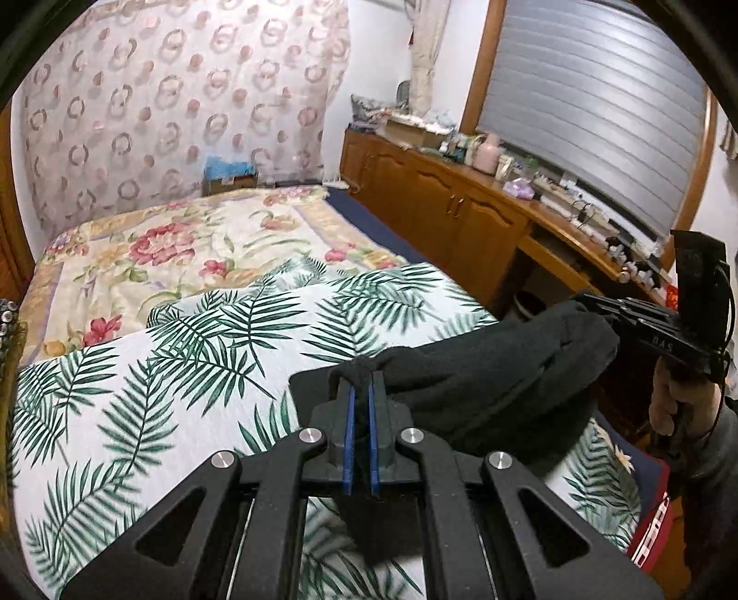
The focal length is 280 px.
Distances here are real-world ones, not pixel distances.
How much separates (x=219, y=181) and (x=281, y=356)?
5.098 feet

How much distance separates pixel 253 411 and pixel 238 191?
1190mm

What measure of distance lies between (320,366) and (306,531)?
13.2cm

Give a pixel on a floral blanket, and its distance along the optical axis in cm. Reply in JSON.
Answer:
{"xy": [185, 249], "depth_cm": 72.3}

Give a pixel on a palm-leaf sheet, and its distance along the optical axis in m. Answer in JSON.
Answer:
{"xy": [162, 369], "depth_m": 0.190}

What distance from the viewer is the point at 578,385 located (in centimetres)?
12.2

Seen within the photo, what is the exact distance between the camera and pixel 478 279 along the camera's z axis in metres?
1.321

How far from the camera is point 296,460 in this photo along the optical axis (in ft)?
0.217

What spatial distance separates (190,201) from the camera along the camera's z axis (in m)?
0.984

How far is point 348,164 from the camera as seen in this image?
1.870m

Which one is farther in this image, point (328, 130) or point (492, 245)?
point (328, 130)

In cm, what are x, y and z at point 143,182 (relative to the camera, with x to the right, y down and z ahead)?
(-131.1, -76.9, 120.2)

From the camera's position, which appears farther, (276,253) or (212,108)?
(212,108)

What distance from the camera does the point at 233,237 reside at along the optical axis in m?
0.812

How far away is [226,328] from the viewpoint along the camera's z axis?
0.238 metres

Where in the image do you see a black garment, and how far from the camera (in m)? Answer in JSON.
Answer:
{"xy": [498, 369], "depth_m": 0.132}

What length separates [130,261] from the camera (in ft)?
2.102

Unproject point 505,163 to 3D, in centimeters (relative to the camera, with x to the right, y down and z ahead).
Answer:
(75.6, -77.7, 122.1)

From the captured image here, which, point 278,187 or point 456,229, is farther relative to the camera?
point 278,187

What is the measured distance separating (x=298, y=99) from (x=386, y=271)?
68.31 inches
